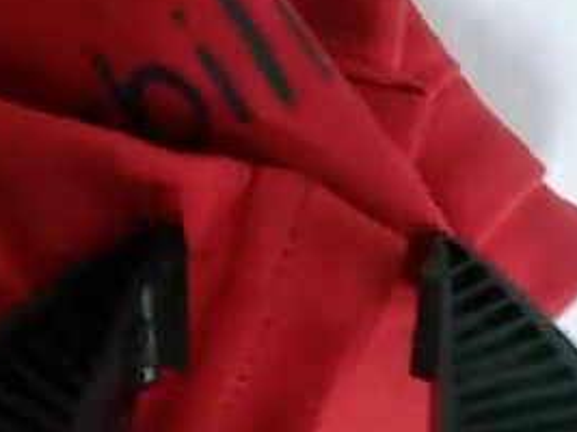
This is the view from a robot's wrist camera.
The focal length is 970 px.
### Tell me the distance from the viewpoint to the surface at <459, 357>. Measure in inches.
approximately 4.2in

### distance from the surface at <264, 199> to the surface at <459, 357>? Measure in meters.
approximately 0.040m

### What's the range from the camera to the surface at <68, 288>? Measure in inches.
approximately 4.6in

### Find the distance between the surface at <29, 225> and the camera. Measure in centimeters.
approximately 13.7cm

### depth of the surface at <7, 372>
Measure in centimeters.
approximately 10.2cm

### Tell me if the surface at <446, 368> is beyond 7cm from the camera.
yep

